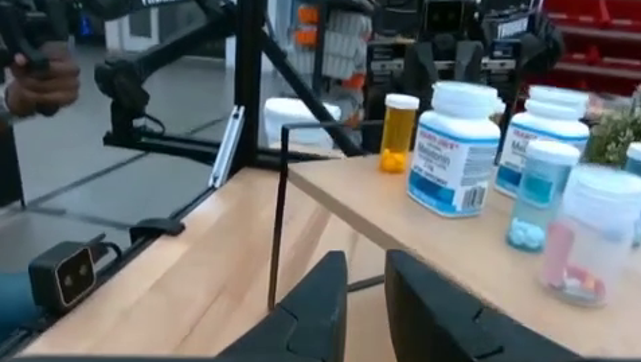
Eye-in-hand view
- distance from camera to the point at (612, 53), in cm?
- About 373.0 centimetres.
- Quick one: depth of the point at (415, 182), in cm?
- About 30.2 centimetres.
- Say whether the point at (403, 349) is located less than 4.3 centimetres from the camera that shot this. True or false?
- False.
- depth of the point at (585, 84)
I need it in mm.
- About 3833 millimetres.
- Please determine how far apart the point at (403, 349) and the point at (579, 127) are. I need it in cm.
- About 27.8 centimetres.
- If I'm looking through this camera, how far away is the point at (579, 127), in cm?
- About 30.1 centimetres.
